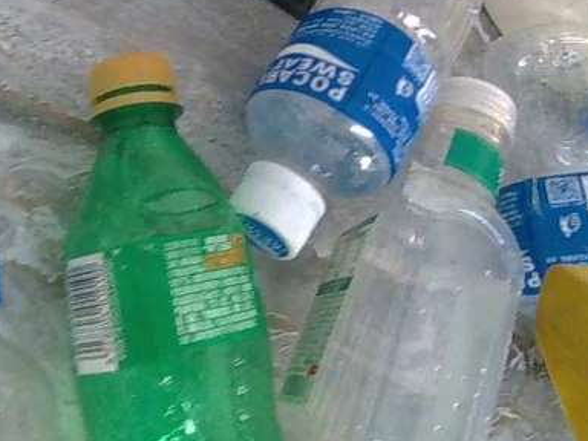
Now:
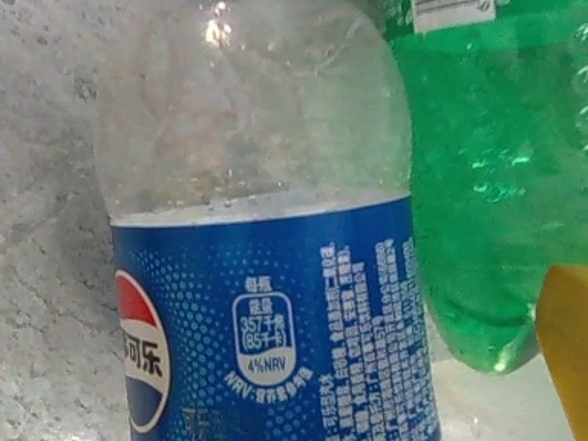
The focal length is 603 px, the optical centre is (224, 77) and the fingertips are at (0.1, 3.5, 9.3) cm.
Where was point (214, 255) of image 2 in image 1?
out of view
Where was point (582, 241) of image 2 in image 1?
out of view
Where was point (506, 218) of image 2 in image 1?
out of view
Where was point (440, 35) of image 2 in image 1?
[87, 378]
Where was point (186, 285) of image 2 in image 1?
out of view
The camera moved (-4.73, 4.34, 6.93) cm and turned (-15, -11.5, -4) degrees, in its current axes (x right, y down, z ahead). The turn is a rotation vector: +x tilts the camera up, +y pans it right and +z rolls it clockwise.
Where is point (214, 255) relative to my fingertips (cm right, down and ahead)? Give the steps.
In image 1: out of view, so can't triangulate
Depth ≈ 8.8 cm
Right of the camera = (x − centre x) × depth / focal length = (214 − 224) × 8.8 / 603 = -0.1 cm
Down from the camera = (y − centre y) × depth / focal length = (255 − 77) × 8.8 / 603 = 2.6 cm
Offset = (right, down, depth) − fingertips = (-0.1, 2.6, 8.8) − (0.1, 3.5, 9.3) = (-0.2, -0.9, -0.5) cm
Would the fingertips close on that exact spot? maybe
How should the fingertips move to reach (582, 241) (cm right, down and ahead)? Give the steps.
In image 1: out of view, so can't triangulate
Depth ≈ 10.5 cm
Right of the camera = (x − centre x) × depth / focal length = (582 − 224) × 10.5 / 603 = 6.2 cm
Down from the camera = (y − centre y) × depth / focal length = (241 − 77) × 10.5 / 603 = 2.9 cm
Offset = (right, down, depth) − fingertips = (6.2, 2.9, 10.5) − (0.1, 3.5, 9.3) = (6.1, -0.6, 1.2) cm
Would the fingertips close on that exact spot? no
